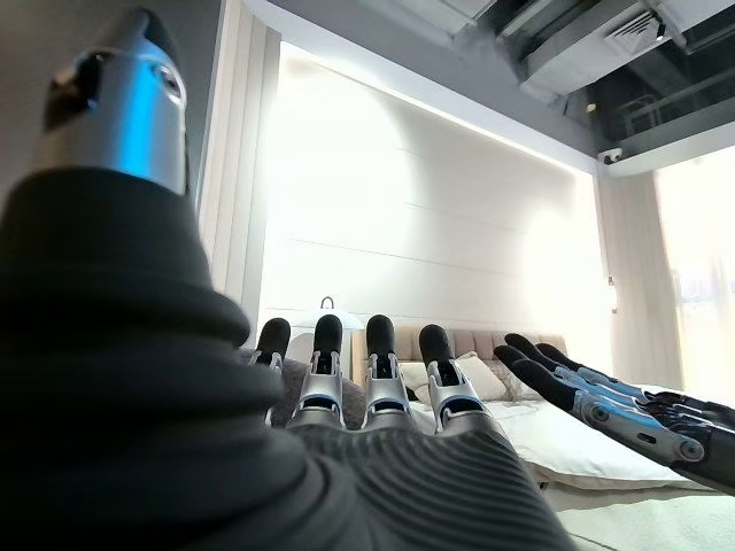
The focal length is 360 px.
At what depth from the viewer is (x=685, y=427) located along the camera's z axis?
0.573 feet

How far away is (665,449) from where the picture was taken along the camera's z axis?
16.8 cm

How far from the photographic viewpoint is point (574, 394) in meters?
0.209
